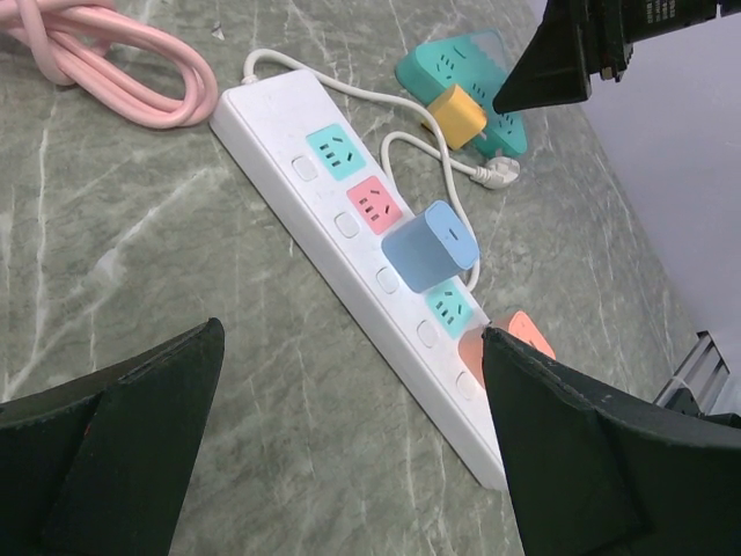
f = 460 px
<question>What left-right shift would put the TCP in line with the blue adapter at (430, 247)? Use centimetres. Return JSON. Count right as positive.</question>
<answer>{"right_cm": 4.0}</answer>
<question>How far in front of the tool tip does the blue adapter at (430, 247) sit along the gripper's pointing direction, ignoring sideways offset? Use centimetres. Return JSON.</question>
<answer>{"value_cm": 10.0}</answer>
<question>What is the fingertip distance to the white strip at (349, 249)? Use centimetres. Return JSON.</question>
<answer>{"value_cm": 12.5}</answer>
